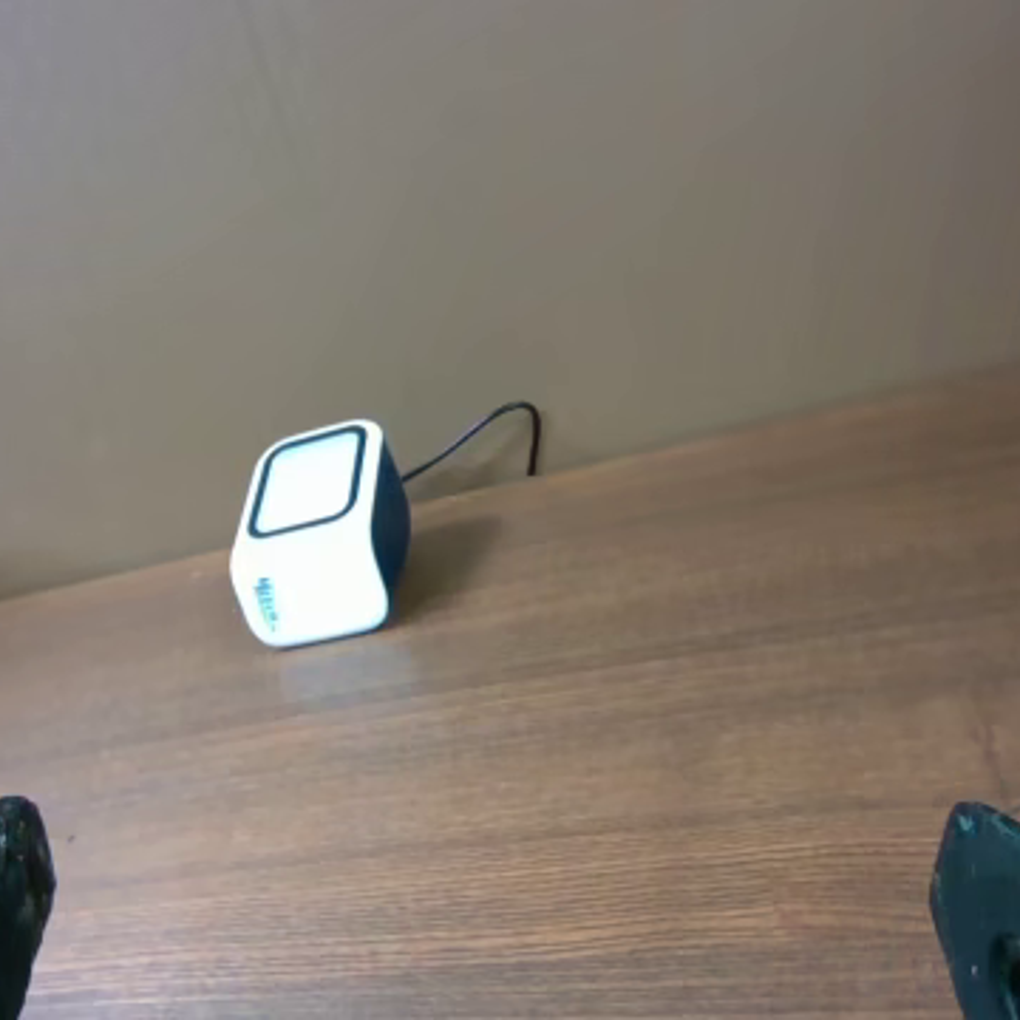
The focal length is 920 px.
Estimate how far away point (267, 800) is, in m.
0.419
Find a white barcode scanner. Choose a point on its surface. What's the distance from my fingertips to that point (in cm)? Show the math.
Where the fingertips would meet: pixel (490, 844), depth: about 9.5 cm
White barcode scanner: pixel (327, 522), depth: about 52.1 cm
Forward = object depth - fingertip depth = 52.1 - 9.5 = 42.6 cm
Right of the fingertips: about -9.3 cm
Down from the fingertips: about -2.6 cm
Straight-line distance = sqrt(forward^2 + right^2 + down^2) = sqrt(42.6^2 + (-9.3)^2 + (-2.6)^2) = 43.7 cm
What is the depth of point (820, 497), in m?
0.500
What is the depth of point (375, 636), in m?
0.520
